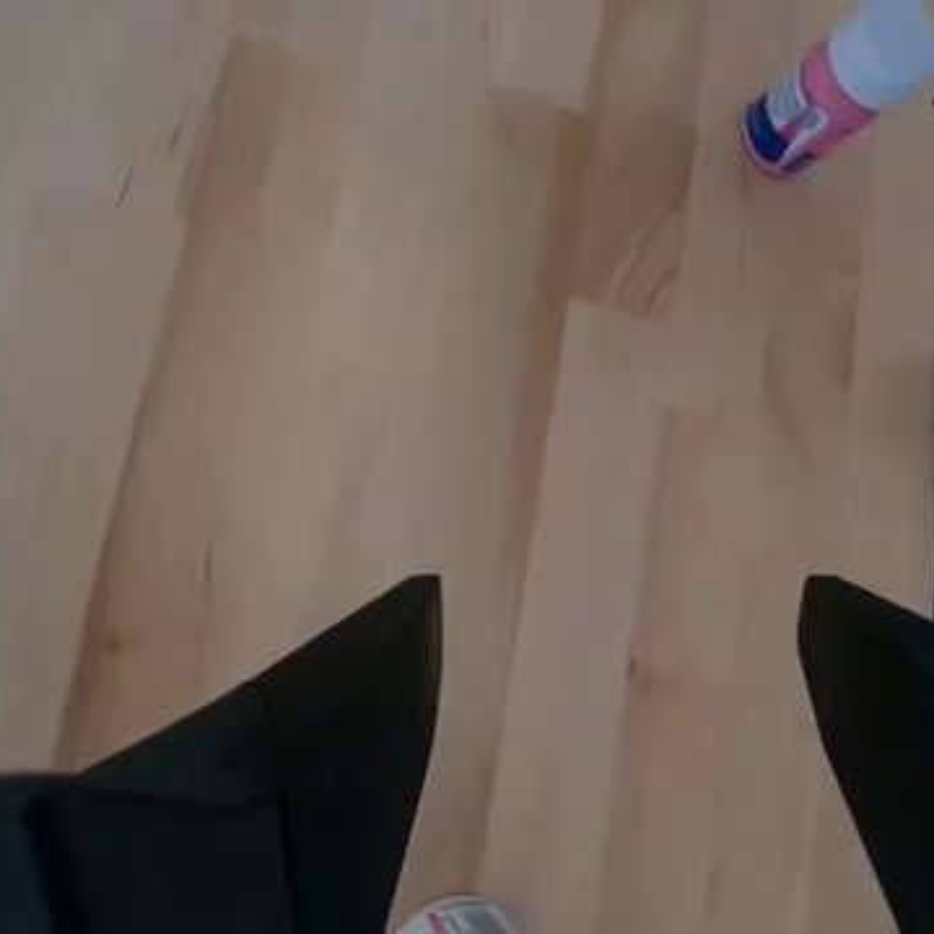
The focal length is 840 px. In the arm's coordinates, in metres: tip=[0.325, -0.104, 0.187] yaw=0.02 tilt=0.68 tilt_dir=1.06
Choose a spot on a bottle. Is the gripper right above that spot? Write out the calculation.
Bottle: at (873, 63)
Going straight down, the gripper lands at: (369, 649)
Gap right in the image ≈ 0.157 m
Gap up in the image ≈ 0.208 m
Image right, in the arm's axes = (cos(yaw), sin(yaw)) = (cos(0.02), sin(0.02)) = (1.000, 0.020)
Image up, in the arm's axes = (-sin(yaw), cos(yaw)) = (-0.020, 1.000)
Move = gap right × image right + gap up × image up = 0.157 × (1.000, 0.020) + 0.208 × (-0.020, 1.000) = (0.153, 0.211) m
New position = tip + move = (0.325, -0.104) + (0.153, 0.211) = (0.478, 0.107) m
Length of the move = √(0.153² + 0.211²) = 0.261 m
Lined up (within 0.02 m)? 0.261 ≥ 0.02, so no
